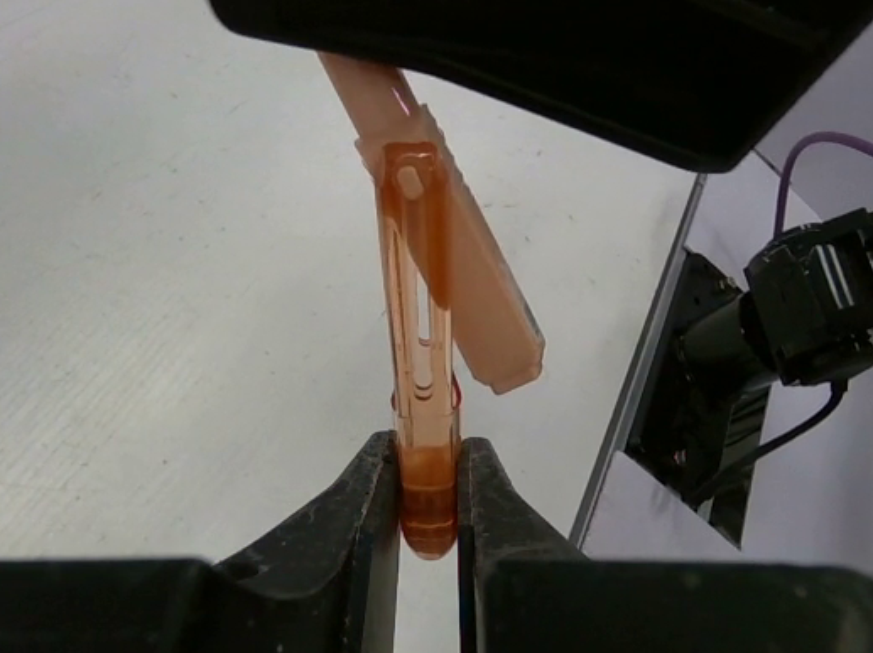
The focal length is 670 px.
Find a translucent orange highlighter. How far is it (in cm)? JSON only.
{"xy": [412, 178], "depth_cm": 10.9}
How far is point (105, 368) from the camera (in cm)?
28.4
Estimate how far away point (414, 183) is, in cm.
10.9
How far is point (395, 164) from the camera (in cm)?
10.8
